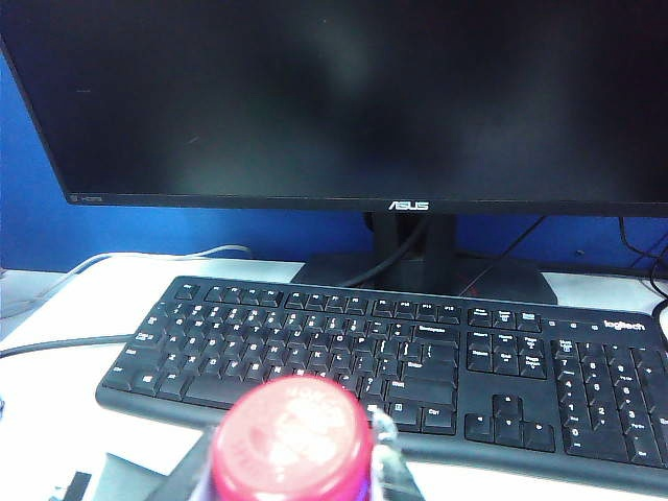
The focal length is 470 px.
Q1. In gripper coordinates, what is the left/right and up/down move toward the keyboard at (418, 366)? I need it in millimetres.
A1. right 66 mm, down 192 mm

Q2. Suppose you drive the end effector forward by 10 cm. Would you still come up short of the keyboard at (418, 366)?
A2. yes

